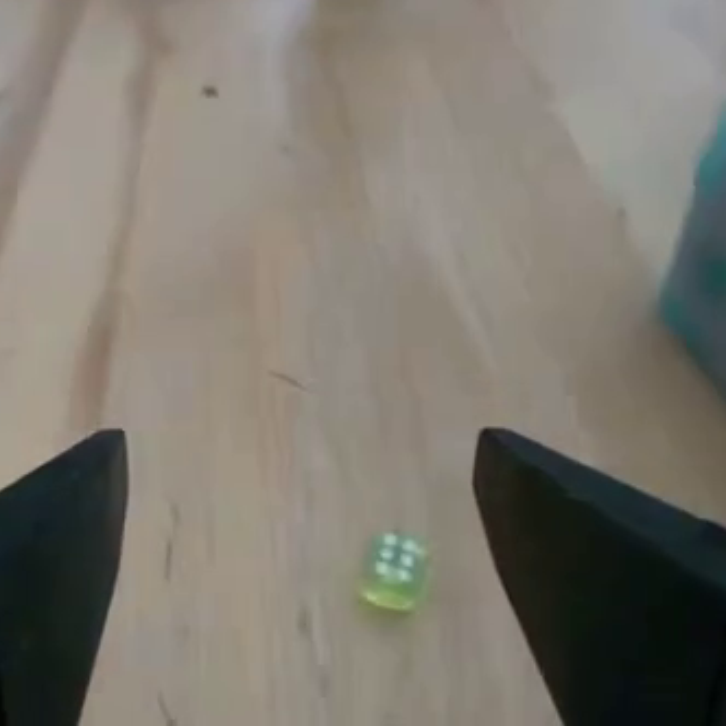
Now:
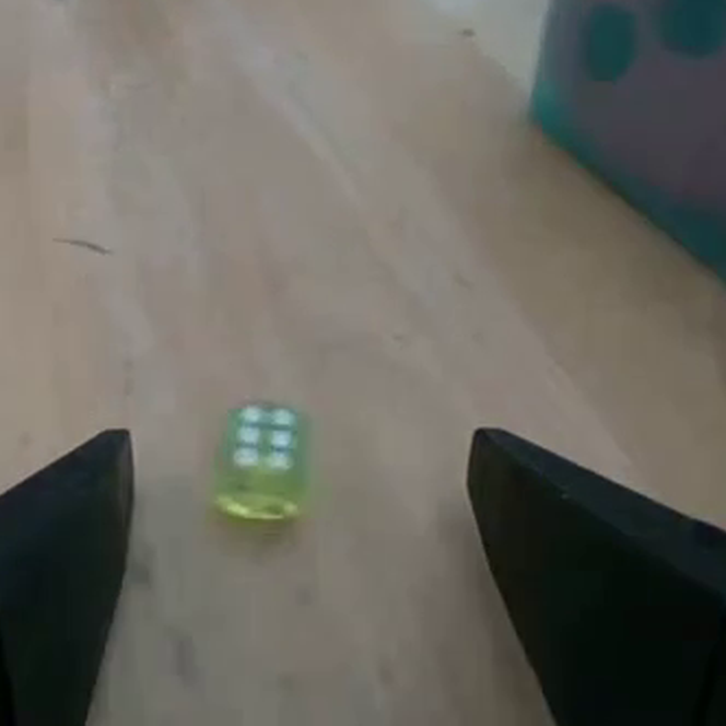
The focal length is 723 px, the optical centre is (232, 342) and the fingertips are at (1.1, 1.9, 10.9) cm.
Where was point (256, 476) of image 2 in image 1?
[389, 584]
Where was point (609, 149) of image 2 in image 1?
[714, 358]
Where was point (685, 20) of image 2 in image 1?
out of view
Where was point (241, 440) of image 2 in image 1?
[381, 555]
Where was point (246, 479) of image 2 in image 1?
[382, 585]
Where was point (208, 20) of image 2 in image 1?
[397, 184]
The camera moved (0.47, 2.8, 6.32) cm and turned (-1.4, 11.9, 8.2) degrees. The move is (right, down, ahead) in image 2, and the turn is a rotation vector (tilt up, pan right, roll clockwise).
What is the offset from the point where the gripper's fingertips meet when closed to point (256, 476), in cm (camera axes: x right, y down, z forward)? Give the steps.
Same point in image 1: (389, 584)
Lens distortion: small
Corrected for the turn = (389, 584) rotated by (1.4, -11.9, -8.2) degrees = (267, 545)
Shift in y = 545 - 476 = 69 px
Pixels from centre = 545 - 342 = 203 px
Depth = (focal length * move down - pixels from centre * move ahead) / shift = (723 * 2.8 - 203 * 6.32) / 69 = (2024.4 - 1282.96) / 69 = 741.44 / 69 = 10.7 cm
Right of the camera = (x - centre x) * depth / focal length = (256 - 232) * 10.7 / 723 = 0.4 cm
Down from the camera = (y - centre y) * depth / focal length = (476 - 342) * 10.7 / 723 = 2.0 cm
From the fingertips = (right, down, depth) - fingertips = (0.4, 2.0, 10.7) - (1.1, 1.9, 10.9) = (-0.7, 0.1, -0.2) cm
Between the fingers? yes
